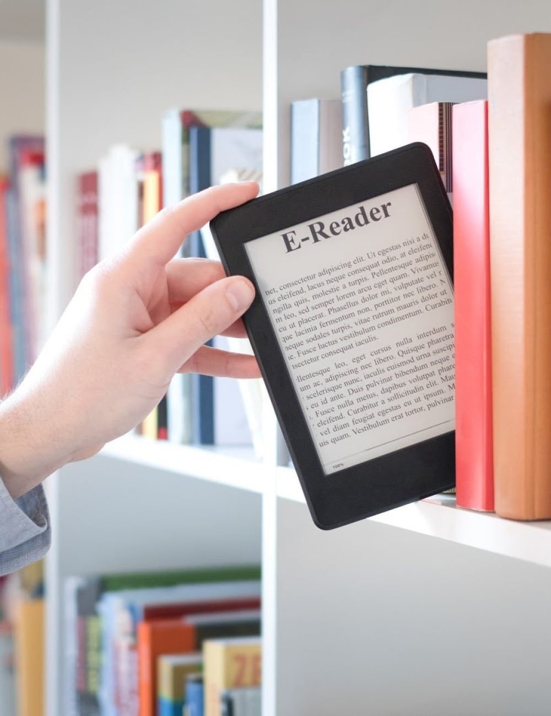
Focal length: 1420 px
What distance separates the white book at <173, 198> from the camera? 103.1 cm
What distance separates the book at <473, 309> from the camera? 69.2 cm
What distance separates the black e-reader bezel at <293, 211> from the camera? 72.9 cm
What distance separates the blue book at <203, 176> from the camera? 101.5 cm
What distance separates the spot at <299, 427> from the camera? 72.7 cm
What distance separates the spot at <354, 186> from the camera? 72.9 cm
